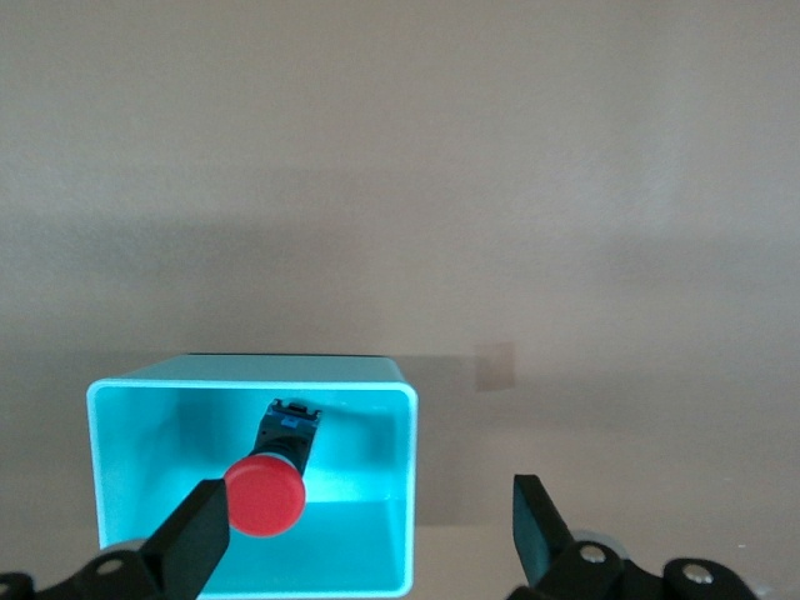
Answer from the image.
**The cyan box near (250, 371) sits on which side of the fingers, left or right?
A: left B: right**
A

**Give the up/down error between the gripper's forward axis and the cyan box near (250, 371), measured in the wrist camera view.
A: 0.024 m down B: 0.024 m up**
B

**Estimate the left/right move needed to align the gripper with the red button near (265, 494).
A: 0.049 m to the left B: 0.049 m to the right**
A

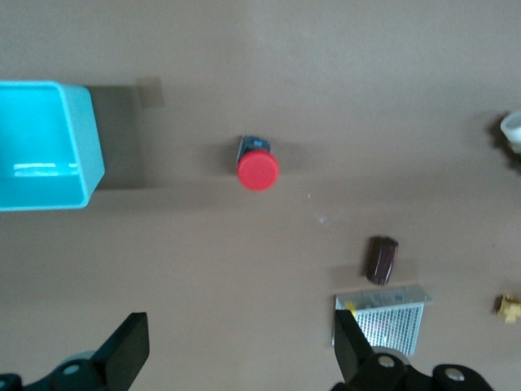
**The cyan box near (45, 147) sits on which side of the fingers, left or right?
A: right B: left**
B

**Give the up/down error between the gripper's forward axis and the red button near (258, 169), measured in the wrist camera view.
A: 0.078 m up B: 0.078 m down**
A

**Estimate the left/right move needed to align the gripper with the red button near (258, 169).**
0.006 m to the right

